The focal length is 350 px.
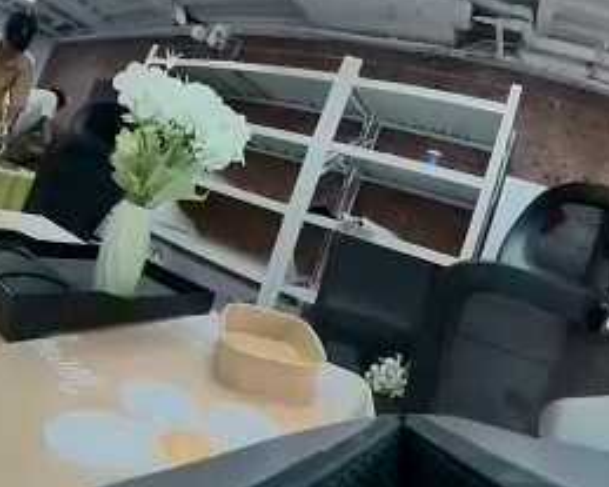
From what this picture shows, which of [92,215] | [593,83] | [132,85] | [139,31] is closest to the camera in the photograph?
[132,85]

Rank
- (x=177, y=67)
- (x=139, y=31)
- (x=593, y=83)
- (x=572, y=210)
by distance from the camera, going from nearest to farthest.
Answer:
(x=572, y=210) < (x=593, y=83) < (x=177, y=67) < (x=139, y=31)

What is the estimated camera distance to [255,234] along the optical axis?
9.351 feet

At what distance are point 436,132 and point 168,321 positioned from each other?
2.248 m

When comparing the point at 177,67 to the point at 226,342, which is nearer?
the point at 226,342

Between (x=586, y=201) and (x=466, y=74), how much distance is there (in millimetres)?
2322

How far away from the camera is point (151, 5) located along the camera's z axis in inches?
150.51

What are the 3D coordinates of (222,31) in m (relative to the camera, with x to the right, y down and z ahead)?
(-0.710, -1.654, 2.642)

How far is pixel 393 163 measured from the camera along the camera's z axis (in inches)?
70.24

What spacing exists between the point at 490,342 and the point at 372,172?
76.19 inches

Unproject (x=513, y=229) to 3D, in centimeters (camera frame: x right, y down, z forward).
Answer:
(30.7, -2.2, 46.4)

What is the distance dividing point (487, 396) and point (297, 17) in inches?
136.95

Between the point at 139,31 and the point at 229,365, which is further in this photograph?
the point at 139,31

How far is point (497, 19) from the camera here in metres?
1.767

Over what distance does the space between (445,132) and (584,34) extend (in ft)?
4.190

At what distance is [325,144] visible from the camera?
6.468ft

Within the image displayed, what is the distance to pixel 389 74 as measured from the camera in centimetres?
253.5

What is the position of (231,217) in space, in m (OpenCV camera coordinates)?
(-0.598, -0.210, 2.970)

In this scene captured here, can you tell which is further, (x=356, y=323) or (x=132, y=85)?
(x=356, y=323)

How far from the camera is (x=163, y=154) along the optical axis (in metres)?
0.400

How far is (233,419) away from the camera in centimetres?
29.7

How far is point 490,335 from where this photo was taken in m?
0.420

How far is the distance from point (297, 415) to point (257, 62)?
3.381 m
